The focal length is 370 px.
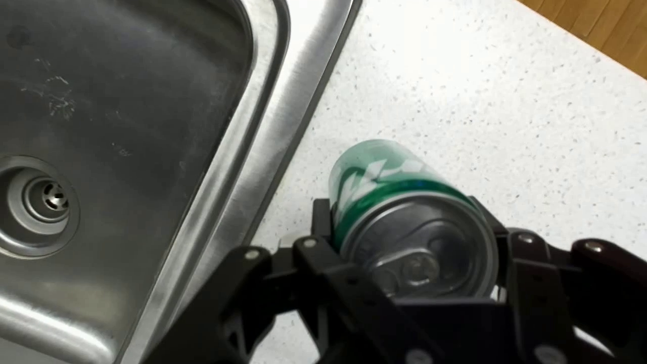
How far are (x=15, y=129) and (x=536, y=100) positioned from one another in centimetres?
48.5

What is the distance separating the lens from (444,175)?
297mm

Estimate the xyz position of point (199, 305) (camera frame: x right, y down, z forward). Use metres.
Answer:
(-0.032, 0.031, 0.094)

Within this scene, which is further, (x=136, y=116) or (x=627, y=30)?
(x=627, y=30)

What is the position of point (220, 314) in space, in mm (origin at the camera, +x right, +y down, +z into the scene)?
(-26, 32, 91)

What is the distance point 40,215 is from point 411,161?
0.44 meters

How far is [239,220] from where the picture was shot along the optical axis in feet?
0.87

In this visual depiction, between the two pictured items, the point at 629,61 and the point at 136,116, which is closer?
the point at 136,116

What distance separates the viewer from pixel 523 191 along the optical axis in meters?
0.30

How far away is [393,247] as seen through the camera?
0.431ft

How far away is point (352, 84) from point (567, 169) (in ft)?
0.62

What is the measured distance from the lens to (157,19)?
35.8 centimetres

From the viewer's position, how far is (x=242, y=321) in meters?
0.10

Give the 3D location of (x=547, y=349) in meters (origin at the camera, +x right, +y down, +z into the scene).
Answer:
(0.043, 0.032, 0.072)

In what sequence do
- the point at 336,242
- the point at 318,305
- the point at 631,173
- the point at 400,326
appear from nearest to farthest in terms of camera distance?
the point at 400,326 < the point at 318,305 < the point at 336,242 < the point at 631,173

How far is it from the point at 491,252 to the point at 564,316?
1.96 inches

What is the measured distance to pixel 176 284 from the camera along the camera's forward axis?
0.906 feet

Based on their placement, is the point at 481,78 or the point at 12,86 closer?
the point at 481,78

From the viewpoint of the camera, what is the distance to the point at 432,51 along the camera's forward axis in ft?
0.89

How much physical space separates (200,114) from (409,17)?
225 millimetres

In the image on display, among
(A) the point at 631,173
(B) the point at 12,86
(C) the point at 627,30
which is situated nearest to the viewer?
(A) the point at 631,173

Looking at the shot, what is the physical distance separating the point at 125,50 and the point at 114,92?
0.04 metres

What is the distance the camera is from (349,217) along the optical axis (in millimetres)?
134
